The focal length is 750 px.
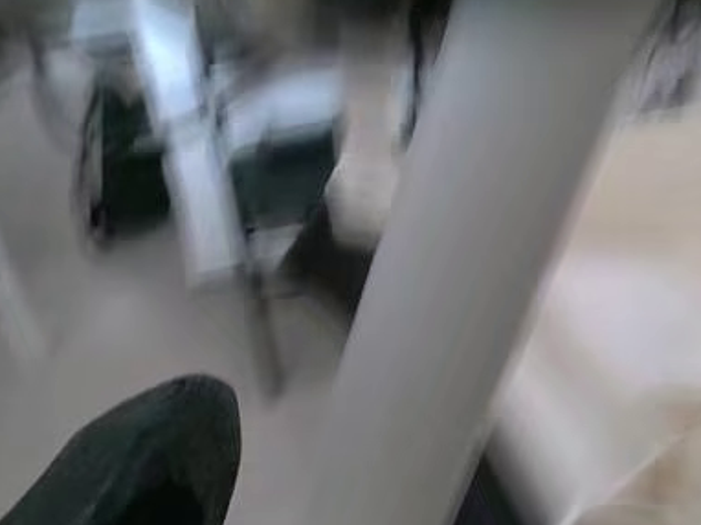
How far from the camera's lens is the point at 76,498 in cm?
6.7

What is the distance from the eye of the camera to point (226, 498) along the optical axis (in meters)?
0.097

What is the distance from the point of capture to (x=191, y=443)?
0.276ft

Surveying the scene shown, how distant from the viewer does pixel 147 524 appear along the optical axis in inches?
2.85

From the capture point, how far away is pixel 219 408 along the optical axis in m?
0.094

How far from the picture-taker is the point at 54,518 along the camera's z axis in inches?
2.57

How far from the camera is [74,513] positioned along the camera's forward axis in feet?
0.215

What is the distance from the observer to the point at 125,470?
71mm

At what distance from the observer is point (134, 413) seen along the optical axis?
0.081 metres
